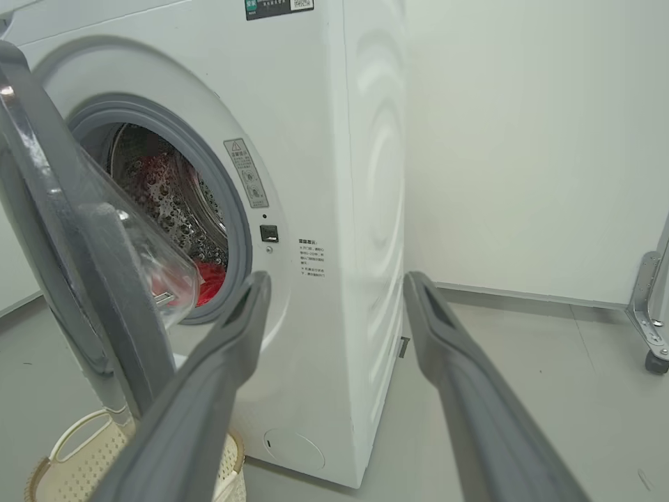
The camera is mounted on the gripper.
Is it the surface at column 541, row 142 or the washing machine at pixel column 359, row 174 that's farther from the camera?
the surface at column 541, row 142
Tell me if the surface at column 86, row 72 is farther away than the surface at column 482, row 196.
no
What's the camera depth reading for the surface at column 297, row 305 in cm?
41.0 cm
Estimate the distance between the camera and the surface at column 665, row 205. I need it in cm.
67.9 cm
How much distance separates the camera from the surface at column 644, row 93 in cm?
64.2 cm
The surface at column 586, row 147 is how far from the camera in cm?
70.1 cm
